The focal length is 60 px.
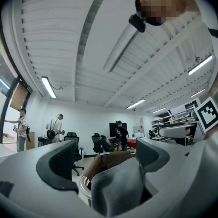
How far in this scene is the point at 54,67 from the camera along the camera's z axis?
1327 millimetres

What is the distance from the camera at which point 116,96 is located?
2.902 metres

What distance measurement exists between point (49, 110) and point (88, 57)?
3030mm

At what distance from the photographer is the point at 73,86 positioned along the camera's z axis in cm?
200.4

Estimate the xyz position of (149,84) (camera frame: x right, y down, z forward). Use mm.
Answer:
(1743, -1039, 2389)

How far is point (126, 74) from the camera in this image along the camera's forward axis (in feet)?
6.333

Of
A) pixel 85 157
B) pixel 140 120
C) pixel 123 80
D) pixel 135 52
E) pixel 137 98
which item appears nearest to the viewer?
pixel 135 52

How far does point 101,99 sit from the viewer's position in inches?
135.86

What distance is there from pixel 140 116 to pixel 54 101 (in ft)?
19.987

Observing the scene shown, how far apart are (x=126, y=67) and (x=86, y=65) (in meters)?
1.166

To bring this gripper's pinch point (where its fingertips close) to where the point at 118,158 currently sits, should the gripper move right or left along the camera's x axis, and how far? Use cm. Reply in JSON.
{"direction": "right", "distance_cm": 7.4}

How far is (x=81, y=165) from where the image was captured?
1.845m

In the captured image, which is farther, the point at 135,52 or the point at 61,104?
the point at 61,104

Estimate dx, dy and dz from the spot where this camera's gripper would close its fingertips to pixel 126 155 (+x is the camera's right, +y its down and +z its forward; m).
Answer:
(0.140, 0.332, 0.342)

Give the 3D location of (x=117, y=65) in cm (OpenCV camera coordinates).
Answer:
(25.5, -123.7, 162.1)

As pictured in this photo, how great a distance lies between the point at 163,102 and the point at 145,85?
3.251 metres

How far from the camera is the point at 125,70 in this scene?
179.6 cm

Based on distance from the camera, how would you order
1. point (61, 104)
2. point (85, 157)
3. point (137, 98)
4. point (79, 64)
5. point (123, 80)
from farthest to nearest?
point (137, 98) > point (61, 104) > point (85, 157) > point (123, 80) > point (79, 64)

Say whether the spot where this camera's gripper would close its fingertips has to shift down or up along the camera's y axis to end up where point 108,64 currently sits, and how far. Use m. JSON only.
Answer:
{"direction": "up", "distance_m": 1.059}

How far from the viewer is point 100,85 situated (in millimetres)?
2374

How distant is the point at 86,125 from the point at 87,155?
1481 mm

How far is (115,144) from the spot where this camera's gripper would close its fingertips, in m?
2.270

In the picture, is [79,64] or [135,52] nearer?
[135,52]

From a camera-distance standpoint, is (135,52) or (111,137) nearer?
(135,52)

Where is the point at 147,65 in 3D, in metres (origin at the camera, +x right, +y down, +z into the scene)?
(1.091, -1.224, 1.465)

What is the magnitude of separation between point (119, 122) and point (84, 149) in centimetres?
213.6

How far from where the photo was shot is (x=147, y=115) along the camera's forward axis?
574.2 cm
